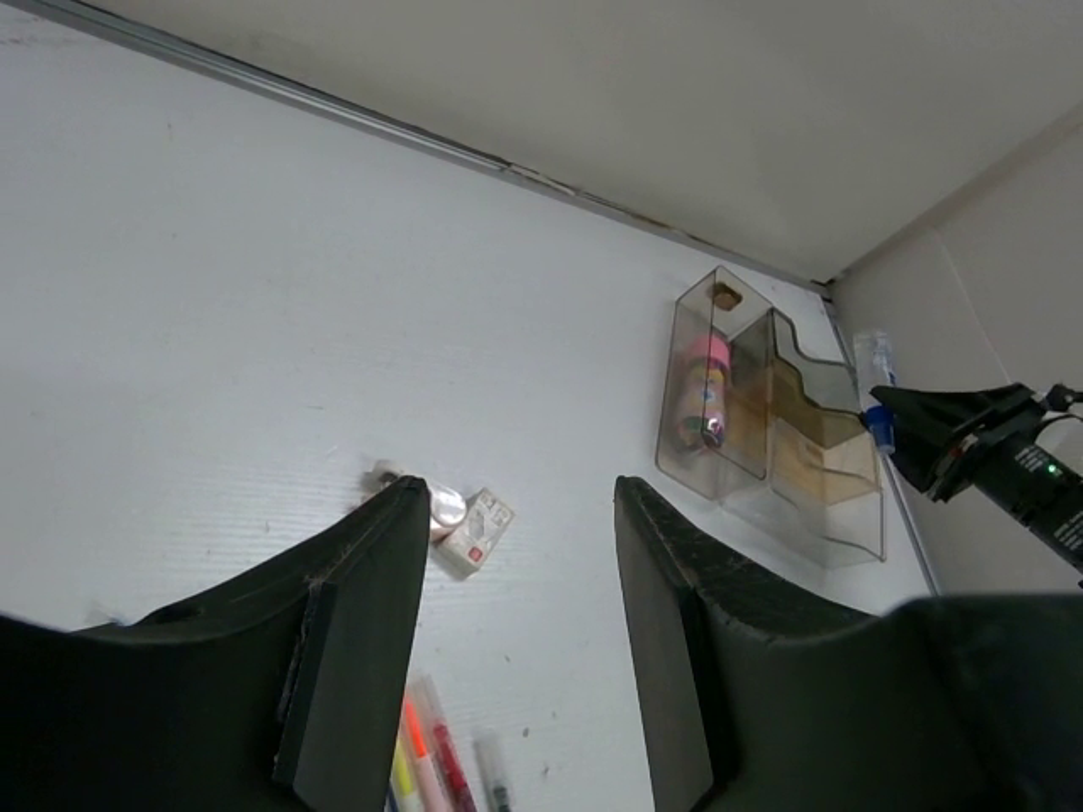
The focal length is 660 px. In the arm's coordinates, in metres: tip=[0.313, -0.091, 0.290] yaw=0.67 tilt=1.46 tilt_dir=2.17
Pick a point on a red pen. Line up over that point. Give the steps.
Red pen: at (430, 709)
Where the gripper would land: (253, 682)
Error right in the picture ≈ 0.103 m
Error up in the picture ≈ -0.007 m
Picture right, in the arm's axes = (cos(yaw), sin(yaw)) = (cos(0.67), sin(0.67)) = (0.784, 0.621)
Picture up, in the arm's axes = (-sin(yaw), cos(yaw)) = (-0.621, 0.784)
Move = error right · picture right + error up · picture up = 0.103 · (0.784, 0.621) + (-0.007) · (-0.621, 0.784) = (0.085, 0.058) m
New position = tip + move = (0.313, -0.091) + (0.085, 0.058) = (0.398, -0.033) m
Length of the move = √(0.085² + 0.058²) = 0.103 m
Lined up to begin with (within 0.02 m)? 0.103 ≥ 0.02, so no
